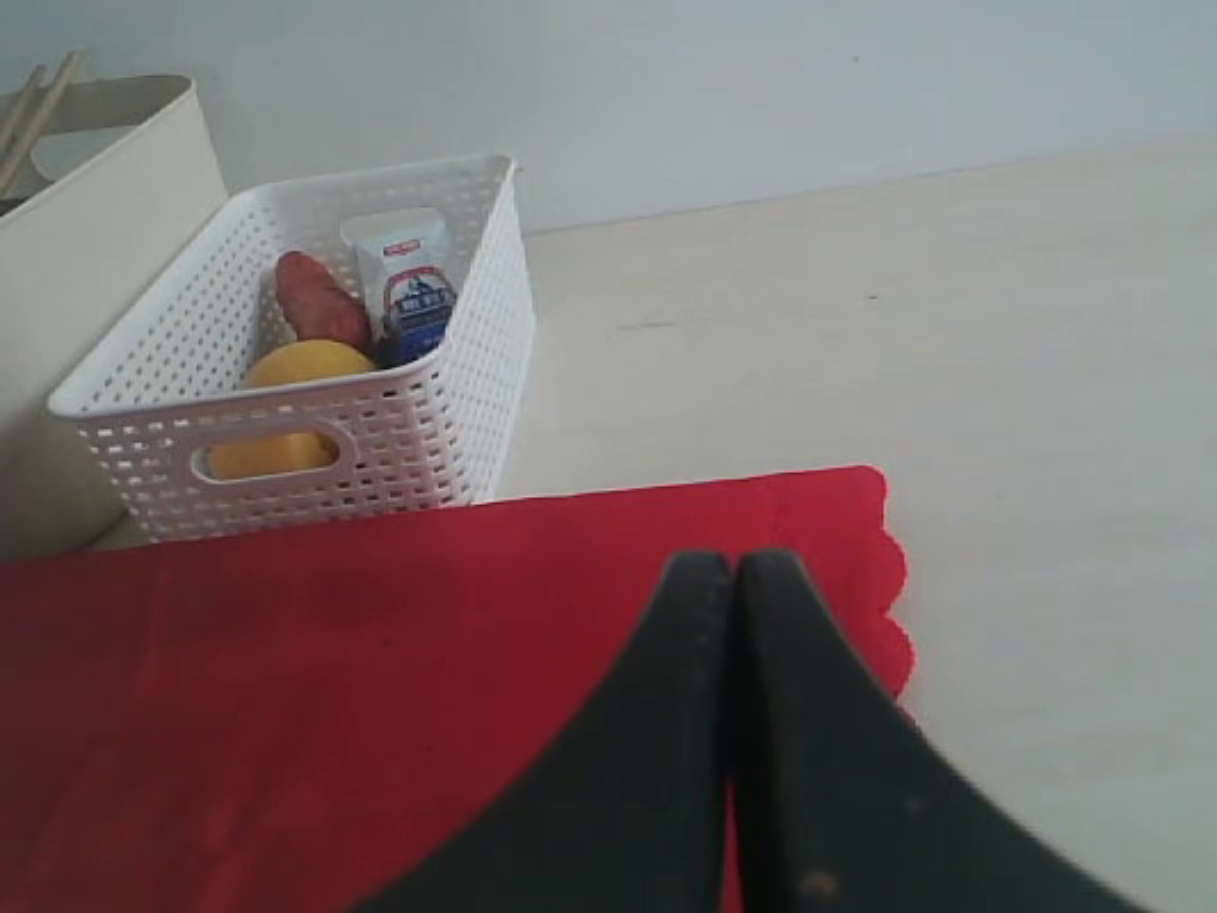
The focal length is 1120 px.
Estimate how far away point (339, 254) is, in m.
0.593
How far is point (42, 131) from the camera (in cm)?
61.0
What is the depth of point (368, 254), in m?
0.537
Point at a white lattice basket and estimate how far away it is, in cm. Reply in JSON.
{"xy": [423, 427], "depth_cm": 40.8}
